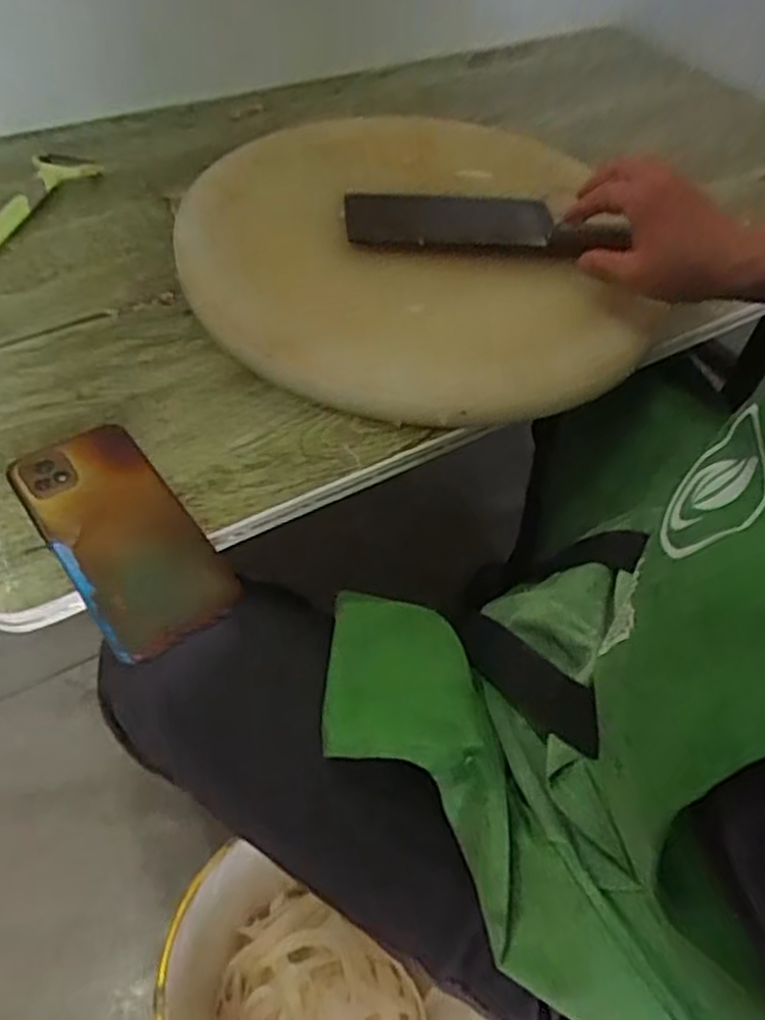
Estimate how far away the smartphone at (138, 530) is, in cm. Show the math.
Opposite edges: (63, 441), (184, 637)
Real size across the view ≈ 13.6 cm
Apparent size = √((184 - 63)² + (637 - 441)²) = 230 px
Focal length ≈ 760 px
Depth = focal length × real size / apparent size = 760 × 13.6 / 230 = 44.9 cm
